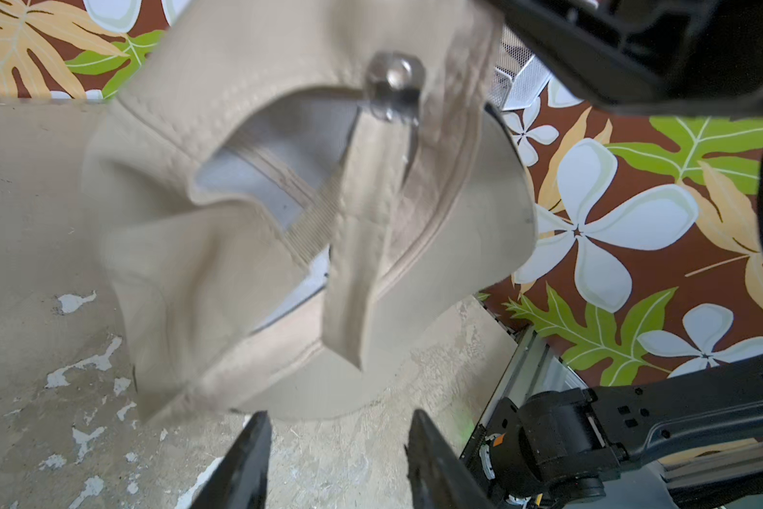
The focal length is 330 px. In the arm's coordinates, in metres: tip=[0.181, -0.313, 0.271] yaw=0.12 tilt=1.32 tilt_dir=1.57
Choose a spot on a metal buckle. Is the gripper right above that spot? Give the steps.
Metal buckle: at (395, 86)
Spot straight below the gripper: below the image
Offset right in the image ≈ -0.015 m
Offset up in the image ≈ 0.064 m
Image right, in the arm's axes = (cos(yaw), sin(yaw)) = (cos(0.12), sin(0.12)) = (0.993, 0.120)
Image up, in the arm's axes = (-sin(yaw), cos(yaw)) = (-0.120, 0.993)
Move = offset right × image right + offset up × image up = -0.015 × (0.993, 0.120) + 0.064 × (-0.120, 0.993) = (-0.023, 0.062) m
New position = tip + move = (0.181, -0.313) + (-0.023, 0.062) = (0.158, -0.251) m
Distance to move = √((-0.023)² + 0.062²) = 0.066 m
Lined up (within 0.02 m)? 0.066 ≥ 0.02, so no
